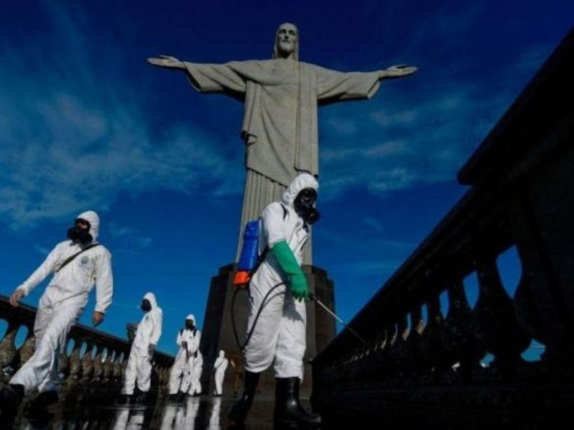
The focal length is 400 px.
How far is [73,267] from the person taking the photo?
4.33 m

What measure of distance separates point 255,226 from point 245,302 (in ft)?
16.3

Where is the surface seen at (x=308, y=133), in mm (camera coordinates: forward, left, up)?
(10775, -595, 2193)

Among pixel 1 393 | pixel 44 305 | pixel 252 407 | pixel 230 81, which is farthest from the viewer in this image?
pixel 230 81

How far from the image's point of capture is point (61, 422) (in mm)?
2854

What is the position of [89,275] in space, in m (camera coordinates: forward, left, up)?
(4.41, 2.14, -0.66)

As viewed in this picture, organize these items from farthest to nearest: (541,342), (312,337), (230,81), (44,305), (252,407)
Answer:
(230,81), (312,337), (252,407), (44,305), (541,342)

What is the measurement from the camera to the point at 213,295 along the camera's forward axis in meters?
9.34

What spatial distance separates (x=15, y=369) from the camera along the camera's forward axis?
5.79m

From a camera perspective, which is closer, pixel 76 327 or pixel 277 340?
pixel 277 340

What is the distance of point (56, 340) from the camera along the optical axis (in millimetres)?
3895

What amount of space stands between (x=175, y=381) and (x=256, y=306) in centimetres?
968

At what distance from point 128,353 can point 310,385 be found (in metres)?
6.64

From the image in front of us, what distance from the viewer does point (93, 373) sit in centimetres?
939

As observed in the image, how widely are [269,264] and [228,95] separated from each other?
914 centimetres

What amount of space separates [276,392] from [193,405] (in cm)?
327

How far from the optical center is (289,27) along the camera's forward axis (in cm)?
1219

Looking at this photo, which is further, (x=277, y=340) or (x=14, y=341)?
(x=14, y=341)

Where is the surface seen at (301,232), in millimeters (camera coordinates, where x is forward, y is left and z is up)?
(3736, -135, -163)

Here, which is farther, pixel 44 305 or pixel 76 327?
pixel 76 327

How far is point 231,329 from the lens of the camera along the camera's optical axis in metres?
8.57

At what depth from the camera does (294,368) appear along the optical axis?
10.7 ft

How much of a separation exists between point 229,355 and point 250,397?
5592mm
